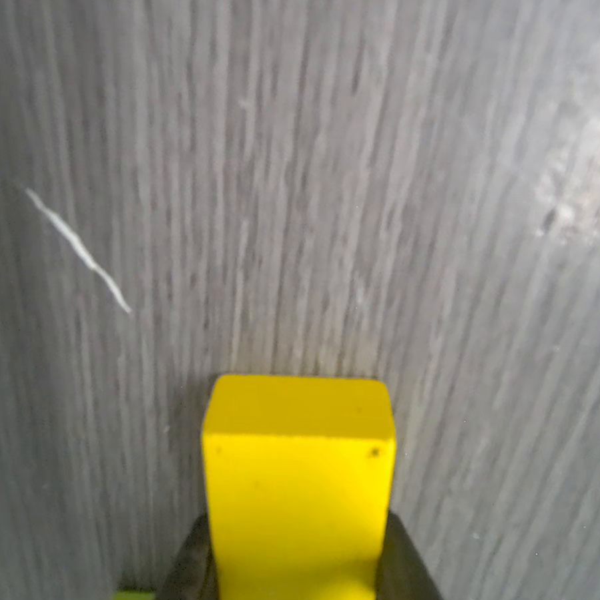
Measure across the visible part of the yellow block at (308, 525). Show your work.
Physical size ≈ 2.8 cm
Edge pixels: (210, 522), (384, 529)
Apparent size = √((384 - 210)² + (529 - 522)²) = 174 px
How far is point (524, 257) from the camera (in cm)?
6.8
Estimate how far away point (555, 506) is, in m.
0.090
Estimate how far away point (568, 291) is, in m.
0.070
